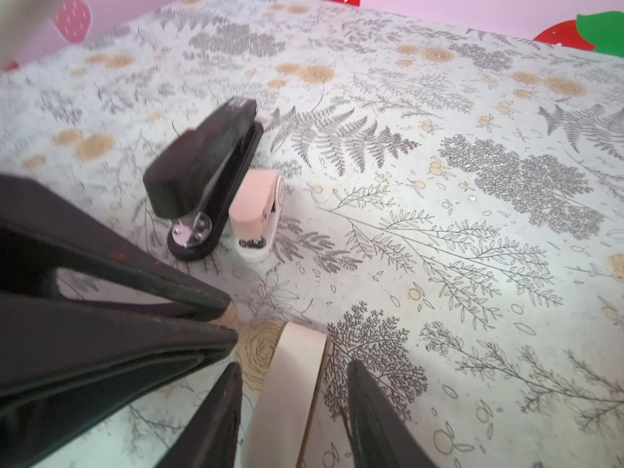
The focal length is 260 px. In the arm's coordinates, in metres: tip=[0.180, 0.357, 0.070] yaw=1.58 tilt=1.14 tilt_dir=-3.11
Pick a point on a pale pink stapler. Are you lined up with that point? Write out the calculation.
Pale pink stapler: pixel (288, 405)
Spot straight below the gripper: (294, 388)
Error right in the image ≈ -0.003 m
Error up in the image ≈ -0.005 m
Image right, in the arm's axes = (cos(yaw), sin(yaw)) = (cos(1.58), sin(1.58)) = (-0.009, 1.000)
Image up, in the arm's axes = (-sin(yaw), cos(yaw)) = (-1.000, -0.009)
Move = error right * image right + error up * image up = -0.003 * (-0.009, 1.000) + (-0.005) * (-1.000, -0.009) = (0.005, -0.003) m
Goal = tip + move = (0.180, 0.357) + (0.005, -0.003) = (0.185, 0.354) m
Distance to move = sqrt(0.005^2 + (-0.003)^2) = 0.006 m
Lined up (within 0.02 m)? 0.006 < 0.02, so yes
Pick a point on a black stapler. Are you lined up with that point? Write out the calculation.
Black stapler: pixel (204, 170)
Spot straight below the gripper: (294, 388)
Error right in the image ≈ -0.057 m
Error up in the image ≈ 0.116 m
Image right, in the arm's axes = (cos(yaw), sin(yaw)) = (cos(1.58), sin(1.58)) = (-0.009, 1.000)
Image up, in the arm's axes = (-sin(yaw), cos(yaw)) = (-1.000, -0.009)
Move = error right * image right + error up * image up = -0.057 * (-0.009, 1.000) + 0.116 * (-1.000, -0.009) = (-0.115, -0.058) m
Goal = tip + move = (0.180, 0.357) + (-0.115, -0.058) = (0.065, 0.299) m
Distance to move = sqrt((-0.115)^2 + (-0.058)^2) = 0.129 m
Lined up (within 0.02 m)? 0.129 >= 0.02, so no
